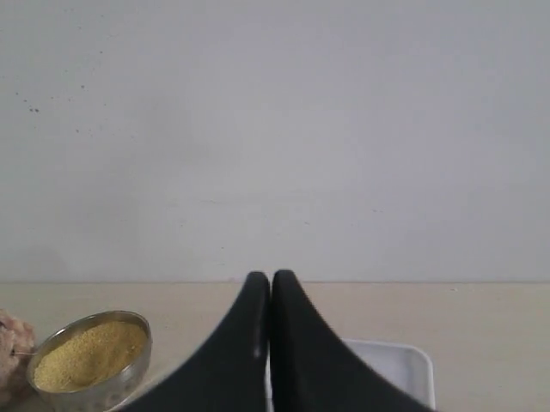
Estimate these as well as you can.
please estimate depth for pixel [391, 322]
I'd say 22.6 inches.

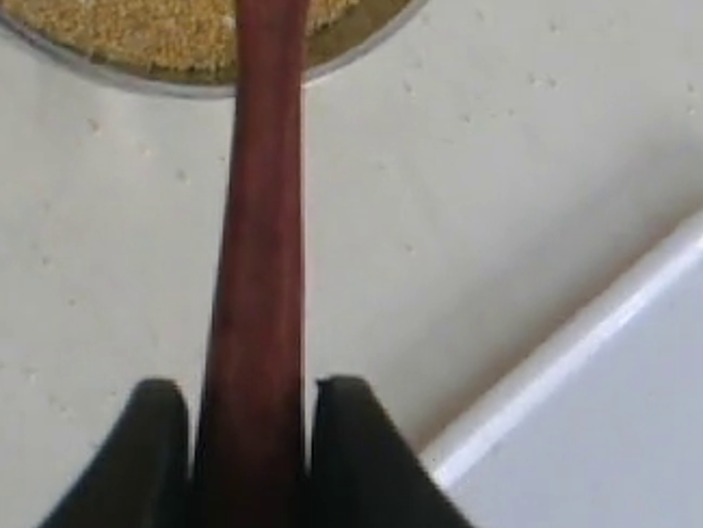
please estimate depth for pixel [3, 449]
I'd say 10.4 inches.

